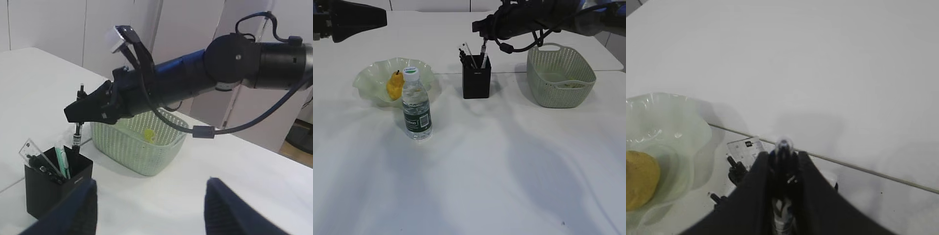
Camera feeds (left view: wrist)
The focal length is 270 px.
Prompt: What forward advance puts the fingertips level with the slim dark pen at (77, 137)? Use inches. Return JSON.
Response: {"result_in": 12.4}

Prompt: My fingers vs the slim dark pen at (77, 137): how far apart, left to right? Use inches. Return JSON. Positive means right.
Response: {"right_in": -4.7}

